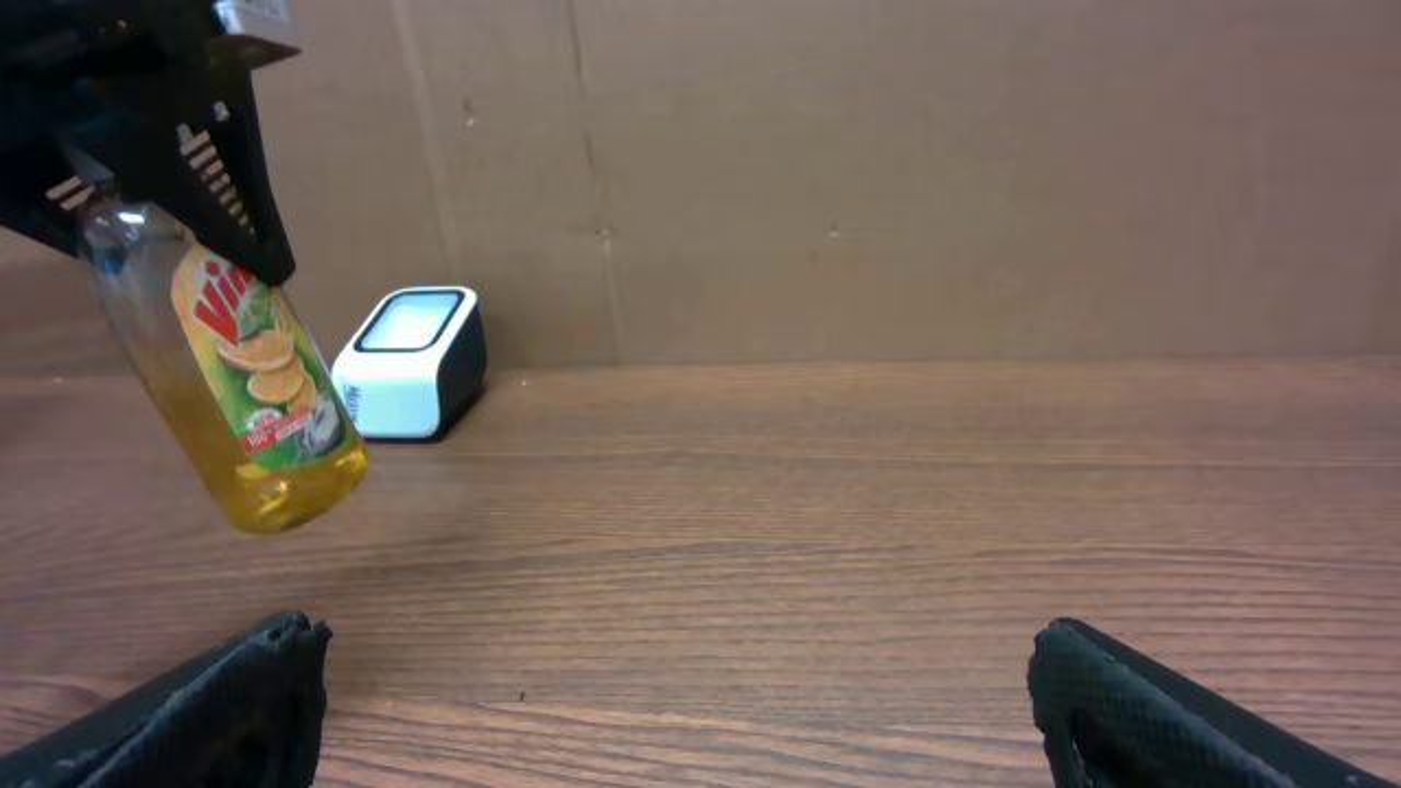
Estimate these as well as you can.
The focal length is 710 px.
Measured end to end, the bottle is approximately 0.126 meters.
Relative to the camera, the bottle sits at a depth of 0.253 meters.
